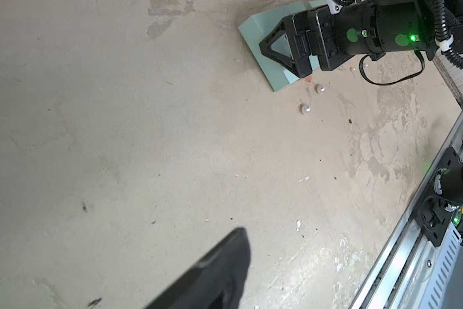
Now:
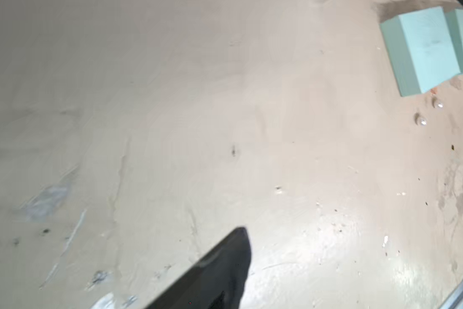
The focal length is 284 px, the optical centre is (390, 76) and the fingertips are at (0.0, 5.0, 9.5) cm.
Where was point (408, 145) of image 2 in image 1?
[299, 134]
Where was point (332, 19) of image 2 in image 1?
[172, 50]
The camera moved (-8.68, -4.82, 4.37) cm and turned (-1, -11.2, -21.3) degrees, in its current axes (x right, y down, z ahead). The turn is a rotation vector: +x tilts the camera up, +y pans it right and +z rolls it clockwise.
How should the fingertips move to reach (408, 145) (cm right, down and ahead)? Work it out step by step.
Same point in image 1: (299, 134)
Lens distortion: small
Corrected for the turn = (299, 134) rotated by (1, 11.2, 21.3) degrees = (343, 101)
Disparity in x = 343 - 408 = -65 px
Pixels from centre = 343 - 390 = -47 px
Depth = (focal length * move right - pixels from centre * move ahead) / disparity = (284 * (-8.68) - (-47) * 4.37) / (-65) = (-2465.12 - (-205.39)) / (-65) = -2259.73 / (-65) = 34.8 cm
Right of the camera: about 2.3 cm
Down from the camera: about 7.8 cm
Offset = (right, down, depth) - fingertips = (2.3, 7.8, 34.8) - (0.0, 5.0, 9.5) = (2.3, 2.8, 25.3) cm
Between the fingers? no
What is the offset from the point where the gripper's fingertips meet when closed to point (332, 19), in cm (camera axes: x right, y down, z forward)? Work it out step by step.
Same point in image 1: (172, 50)
Lens distortion: small
Corrected for the turn = (172, 50) rotated by (1, 11.2, 21.3) degrees = (269, -11)
Disparity in x = 269 - 332 = -63 px
Pixels from centre = 269 - 390 = -121 px
Depth = (focal length * move right - pixels from centre * move ahead) / disparity = (284 * (-8.68) - (-121) * 4.37) / (-63) = (-2465.12 - (-528.77)) / (-63) = -1936.35 / (-63) = 30.7 cm
Right of the camera: about -6.3 cm
Down from the camera: about -5.8 cm
Offset = (right, down, depth) - fingertips = (-6.3, -5.8, 30.7) - (0.0, 5.0, 9.5) = (-6.3, -10.8, 21.2) cm
Between the fingers? no
